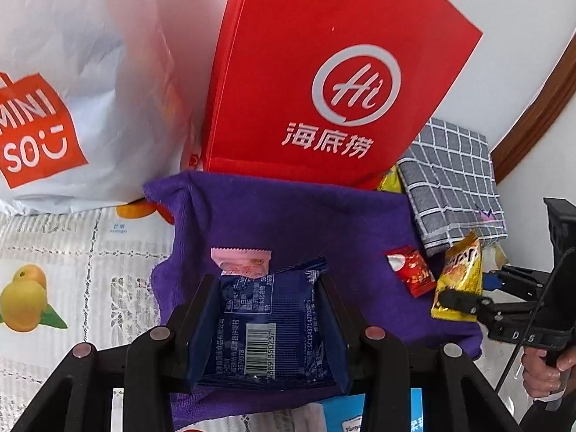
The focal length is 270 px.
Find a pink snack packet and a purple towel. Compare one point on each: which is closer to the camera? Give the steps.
Pink snack packet: pixel (250, 264), depth ~ 22.5 cm
Purple towel: pixel (350, 226), depth ~ 30.8 cm
Compare the depths: 22.5 < 30.8
Closer: pink snack packet
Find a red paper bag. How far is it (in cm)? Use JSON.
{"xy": [338, 54], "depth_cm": 17.5}
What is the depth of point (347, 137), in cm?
25.0
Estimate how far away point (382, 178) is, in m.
0.330
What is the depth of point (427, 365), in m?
0.061
